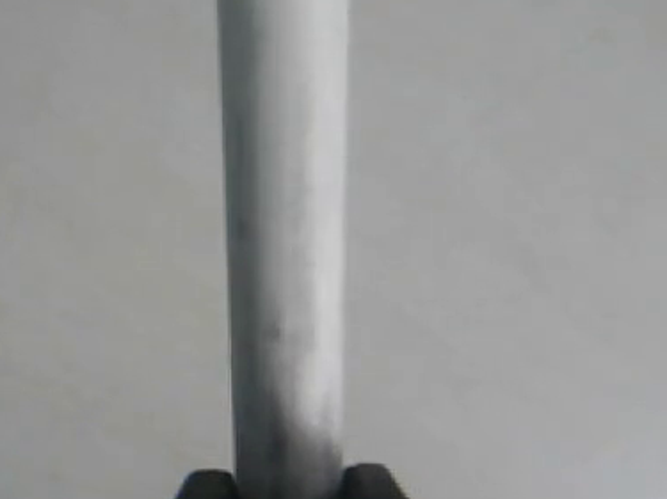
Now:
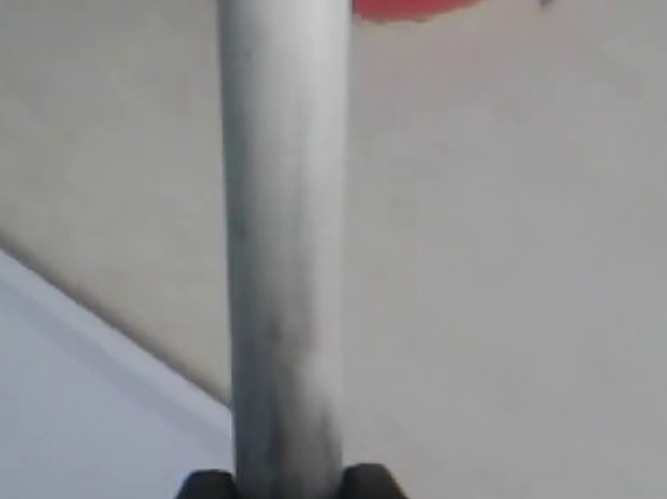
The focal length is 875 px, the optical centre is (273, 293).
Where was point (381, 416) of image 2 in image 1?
out of view
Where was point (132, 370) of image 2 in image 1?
out of view
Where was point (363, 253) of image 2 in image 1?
out of view
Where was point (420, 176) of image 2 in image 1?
out of view
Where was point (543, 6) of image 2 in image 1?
out of view
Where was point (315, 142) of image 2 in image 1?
moved
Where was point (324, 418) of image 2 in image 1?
moved
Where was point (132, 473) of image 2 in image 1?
out of view
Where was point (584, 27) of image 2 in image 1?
out of view
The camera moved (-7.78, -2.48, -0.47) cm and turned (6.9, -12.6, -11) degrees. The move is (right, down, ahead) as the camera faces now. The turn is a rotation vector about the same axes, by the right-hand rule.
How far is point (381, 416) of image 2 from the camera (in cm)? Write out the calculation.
Match in image 1: out of view, so can't triangulate
Depth by eye ≈ 28.3 cm
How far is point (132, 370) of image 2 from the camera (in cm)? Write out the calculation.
Match in image 1: out of view, so can't triangulate
Depth by eye ≈ 28.6 cm
